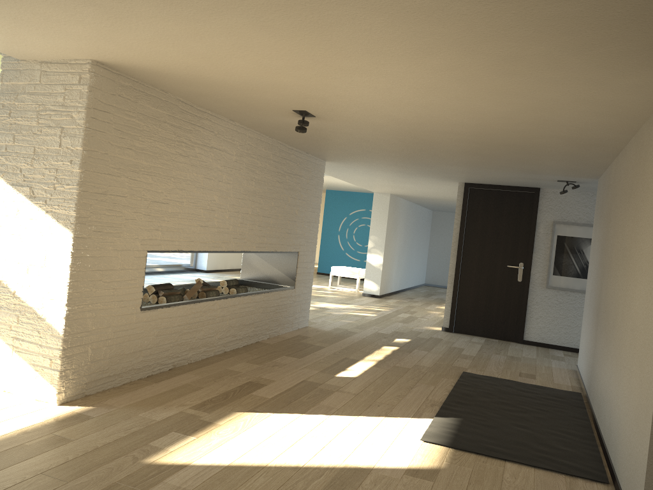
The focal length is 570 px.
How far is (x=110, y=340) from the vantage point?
3.53 m

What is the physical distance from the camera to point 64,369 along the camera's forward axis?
126 inches

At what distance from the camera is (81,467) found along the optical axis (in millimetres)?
2470

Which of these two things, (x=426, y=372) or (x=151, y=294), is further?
(x=426, y=372)

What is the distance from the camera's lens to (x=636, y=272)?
2.97 meters

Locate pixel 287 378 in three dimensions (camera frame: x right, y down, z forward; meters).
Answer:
(-0.29, 1.06, 4.27)

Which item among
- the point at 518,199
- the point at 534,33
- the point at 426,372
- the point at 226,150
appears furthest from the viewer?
the point at 518,199

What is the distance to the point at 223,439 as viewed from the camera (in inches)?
116

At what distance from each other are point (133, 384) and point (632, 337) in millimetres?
2991

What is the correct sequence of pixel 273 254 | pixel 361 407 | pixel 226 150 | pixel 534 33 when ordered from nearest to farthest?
pixel 534 33 < pixel 361 407 < pixel 226 150 < pixel 273 254

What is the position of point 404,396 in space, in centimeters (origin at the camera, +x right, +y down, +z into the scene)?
(57, 116, 413)

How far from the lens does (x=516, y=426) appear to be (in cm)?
367

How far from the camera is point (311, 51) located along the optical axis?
261 centimetres

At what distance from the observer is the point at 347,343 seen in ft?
19.3

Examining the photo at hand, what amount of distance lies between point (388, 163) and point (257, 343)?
2421mm

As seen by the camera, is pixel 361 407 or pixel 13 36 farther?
pixel 361 407

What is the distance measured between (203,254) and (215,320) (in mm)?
7338

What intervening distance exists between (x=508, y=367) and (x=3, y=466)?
4.45 metres

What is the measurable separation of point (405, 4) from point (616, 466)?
2.54m

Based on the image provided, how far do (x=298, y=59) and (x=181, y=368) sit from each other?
2.56 metres

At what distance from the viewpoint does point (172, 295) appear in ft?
15.0

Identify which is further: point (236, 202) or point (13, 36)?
point (236, 202)

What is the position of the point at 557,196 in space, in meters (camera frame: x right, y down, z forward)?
(2.84, -0.50, 6.94)
